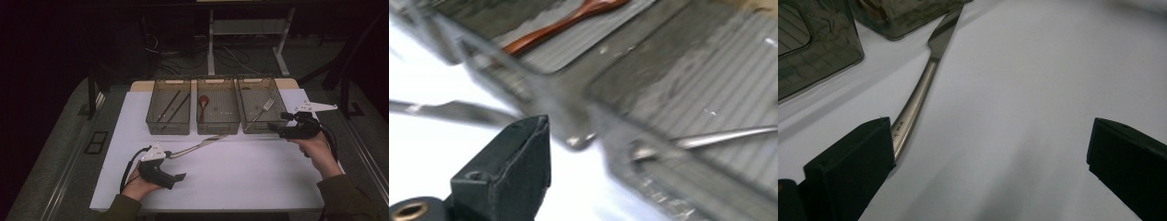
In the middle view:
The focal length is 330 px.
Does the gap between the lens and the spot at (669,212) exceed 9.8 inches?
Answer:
no
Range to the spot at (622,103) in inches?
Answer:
Along the camera's viewing axis, the spot at (622,103) is 8.9 inches out.
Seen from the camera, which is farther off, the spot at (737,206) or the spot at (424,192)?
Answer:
Depth comparison of the spot at (737,206) and the spot at (424,192): the farther is the spot at (424,192).
